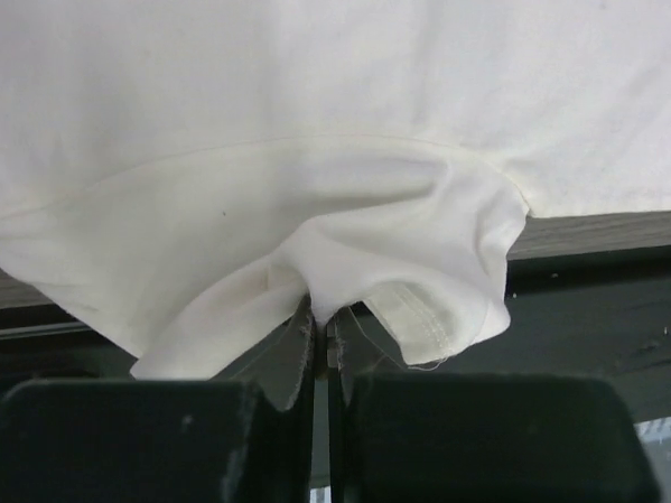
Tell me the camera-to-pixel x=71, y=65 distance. 13.6cm
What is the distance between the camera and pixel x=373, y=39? 15.4cm
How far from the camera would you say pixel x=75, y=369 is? 17.5cm
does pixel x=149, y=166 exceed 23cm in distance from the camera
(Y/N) N
